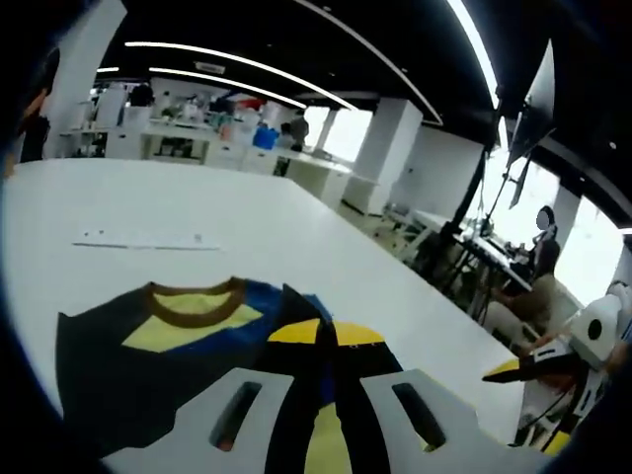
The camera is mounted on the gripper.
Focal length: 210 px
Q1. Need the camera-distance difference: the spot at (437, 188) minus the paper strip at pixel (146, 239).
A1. Approximately 3.65 metres.

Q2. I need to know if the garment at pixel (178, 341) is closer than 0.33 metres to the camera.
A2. Yes.

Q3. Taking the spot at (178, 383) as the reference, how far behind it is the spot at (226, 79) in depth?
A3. Approximately 3.99 metres.

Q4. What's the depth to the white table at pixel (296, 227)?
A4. Approximately 0.52 metres.

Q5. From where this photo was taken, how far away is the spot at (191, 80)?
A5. Approximately 3.73 metres.

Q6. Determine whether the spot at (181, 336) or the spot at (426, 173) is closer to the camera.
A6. The spot at (181, 336).

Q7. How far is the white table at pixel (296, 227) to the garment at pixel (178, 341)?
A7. Approximately 0.40 metres.

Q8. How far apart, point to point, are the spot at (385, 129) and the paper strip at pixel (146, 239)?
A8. Approximately 4.35 metres.

